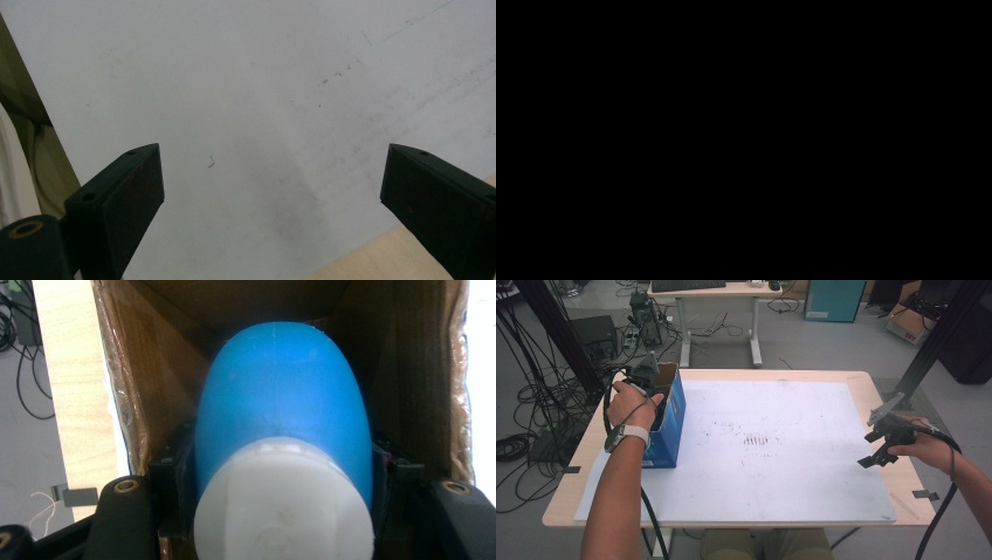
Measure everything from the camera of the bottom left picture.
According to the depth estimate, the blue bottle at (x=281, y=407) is 0.071 m from the camera.
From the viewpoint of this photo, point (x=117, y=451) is 0.287 m away.
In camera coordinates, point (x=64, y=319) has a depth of 0.278 m.
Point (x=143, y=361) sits 0.092 m from the camera.
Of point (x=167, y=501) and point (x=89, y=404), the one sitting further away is point (x=89, y=404).
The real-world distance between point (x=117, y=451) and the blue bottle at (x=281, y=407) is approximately 0.270 m.
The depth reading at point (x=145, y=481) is 0.069 m.
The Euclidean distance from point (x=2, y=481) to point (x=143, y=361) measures 1.509 m.
